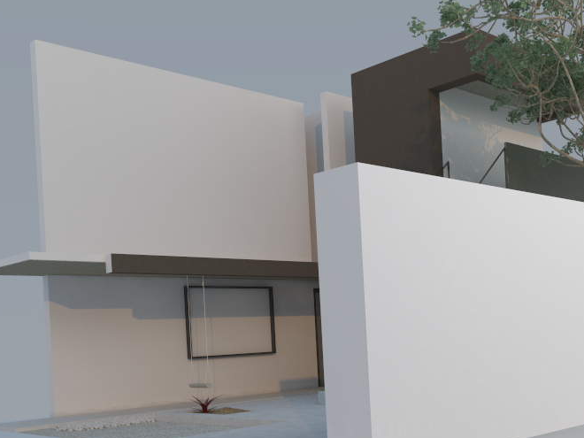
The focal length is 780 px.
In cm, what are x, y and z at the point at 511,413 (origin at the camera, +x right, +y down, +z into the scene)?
(203, 178, 695)

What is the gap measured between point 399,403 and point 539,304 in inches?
90.4

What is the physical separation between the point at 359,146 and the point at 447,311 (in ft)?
27.3

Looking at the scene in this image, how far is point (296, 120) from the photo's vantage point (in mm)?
16305

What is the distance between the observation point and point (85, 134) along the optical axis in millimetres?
13107

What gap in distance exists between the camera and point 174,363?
13.5m

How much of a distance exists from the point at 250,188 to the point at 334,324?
9330 mm

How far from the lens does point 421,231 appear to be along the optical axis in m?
6.40

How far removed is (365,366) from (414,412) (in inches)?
25.8

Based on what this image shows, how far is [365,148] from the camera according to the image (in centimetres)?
1444

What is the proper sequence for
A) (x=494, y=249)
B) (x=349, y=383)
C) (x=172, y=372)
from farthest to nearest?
(x=172, y=372), (x=494, y=249), (x=349, y=383)

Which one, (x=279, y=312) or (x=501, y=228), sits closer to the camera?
(x=501, y=228)

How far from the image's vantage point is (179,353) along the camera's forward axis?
13.6m

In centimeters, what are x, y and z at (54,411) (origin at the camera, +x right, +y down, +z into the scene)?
(-366, 295, 1195)

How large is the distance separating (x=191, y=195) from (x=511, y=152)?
5581 millimetres

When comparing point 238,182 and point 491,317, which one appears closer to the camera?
point 491,317

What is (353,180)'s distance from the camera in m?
6.02

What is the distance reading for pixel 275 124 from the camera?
1589 centimetres

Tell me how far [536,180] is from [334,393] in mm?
8450

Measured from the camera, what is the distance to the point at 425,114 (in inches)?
530

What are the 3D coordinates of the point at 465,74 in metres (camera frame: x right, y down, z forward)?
(2.80, -2.30, 12.90)

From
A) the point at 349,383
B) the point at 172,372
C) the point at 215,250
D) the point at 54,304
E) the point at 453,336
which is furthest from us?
the point at 215,250
